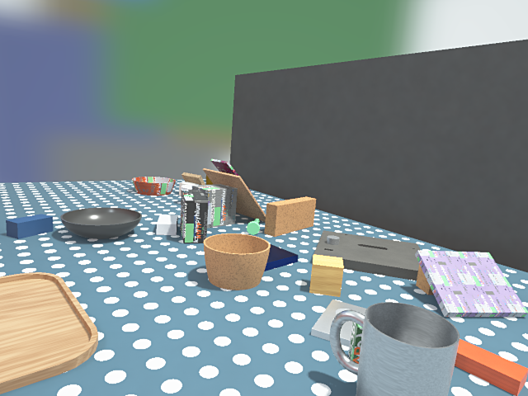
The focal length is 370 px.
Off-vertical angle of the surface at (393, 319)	0 deg
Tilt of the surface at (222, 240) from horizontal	84 deg
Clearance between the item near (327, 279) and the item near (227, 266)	6.6 cm
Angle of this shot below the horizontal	10 deg
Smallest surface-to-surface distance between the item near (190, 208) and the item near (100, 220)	8.0 cm
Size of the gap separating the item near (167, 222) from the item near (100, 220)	3.2 cm
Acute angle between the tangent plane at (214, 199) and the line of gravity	0 deg
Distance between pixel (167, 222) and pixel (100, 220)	14.5 cm
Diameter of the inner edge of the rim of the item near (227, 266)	9.6 cm
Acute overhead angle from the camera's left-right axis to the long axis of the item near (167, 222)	79 deg
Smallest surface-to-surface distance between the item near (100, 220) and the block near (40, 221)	2.4 cm
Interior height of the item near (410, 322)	7.6 cm
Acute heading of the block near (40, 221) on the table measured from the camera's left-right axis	65 deg
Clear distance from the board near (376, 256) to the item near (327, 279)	7.5 cm
